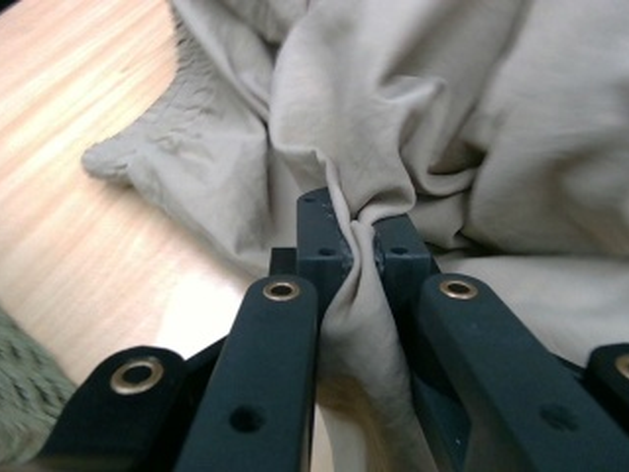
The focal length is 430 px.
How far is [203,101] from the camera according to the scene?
0.236 m

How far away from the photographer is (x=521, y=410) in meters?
0.052

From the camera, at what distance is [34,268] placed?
225 millimetres

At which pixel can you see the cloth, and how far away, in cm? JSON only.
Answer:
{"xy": [360, 236], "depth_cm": 9.7}

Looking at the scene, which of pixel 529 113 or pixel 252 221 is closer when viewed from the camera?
pixel 529 113

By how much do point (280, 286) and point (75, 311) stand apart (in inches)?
6.69

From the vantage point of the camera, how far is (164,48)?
31.1 centimetres

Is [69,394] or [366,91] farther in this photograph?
[69,394]

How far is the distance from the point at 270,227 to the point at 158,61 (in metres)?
0.182

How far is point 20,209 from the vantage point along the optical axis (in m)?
0.249

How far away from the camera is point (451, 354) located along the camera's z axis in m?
0.066

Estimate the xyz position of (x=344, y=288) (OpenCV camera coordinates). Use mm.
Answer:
(6, 11, 87)

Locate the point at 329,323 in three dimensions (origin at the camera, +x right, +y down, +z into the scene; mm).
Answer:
(3, 17, 85)

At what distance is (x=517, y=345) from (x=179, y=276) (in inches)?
6.84

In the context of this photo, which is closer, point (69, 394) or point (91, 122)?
point (69, 394)

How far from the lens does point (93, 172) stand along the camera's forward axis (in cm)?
24.3

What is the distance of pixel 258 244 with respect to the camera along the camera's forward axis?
0.198 metres

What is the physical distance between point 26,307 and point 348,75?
194 mm
